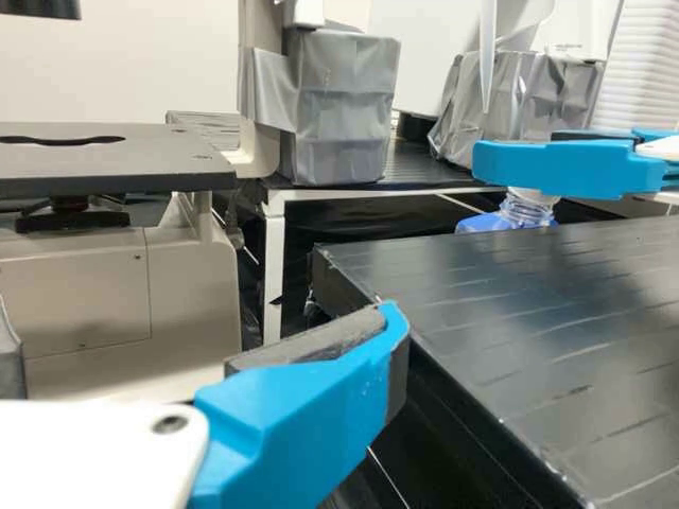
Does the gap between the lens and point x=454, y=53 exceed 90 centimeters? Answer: No.
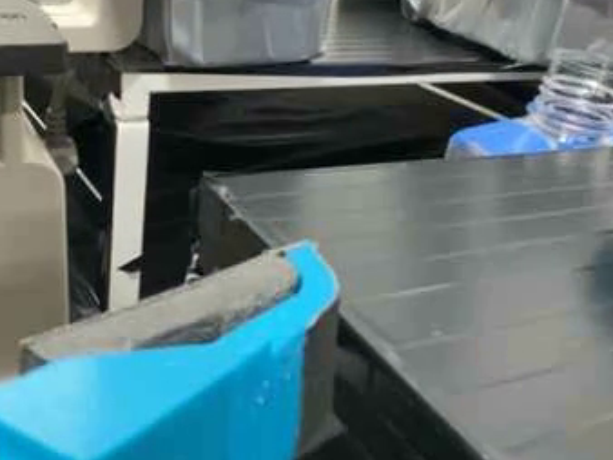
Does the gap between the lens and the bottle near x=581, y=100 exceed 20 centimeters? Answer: Yes.
